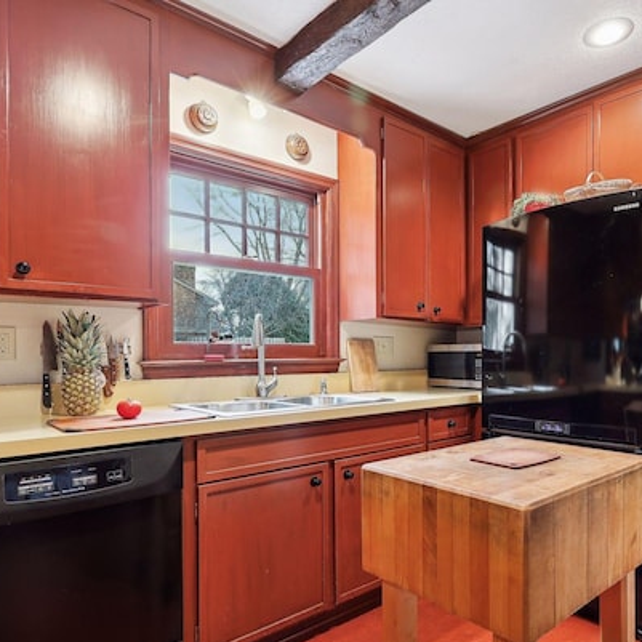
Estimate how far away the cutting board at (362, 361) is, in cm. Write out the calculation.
Edge pixels: (360, 337), (365, 391)
Actual size ~ 30.9 cm
Size in pixels = sqrt((365 - 360)**2 + (391 - 337)**2) = 54 px
Focal length ~ 520 px
Depth = focal length * actual size / size in pixels = 520 * 30.9 / 54 = 297.6 cm
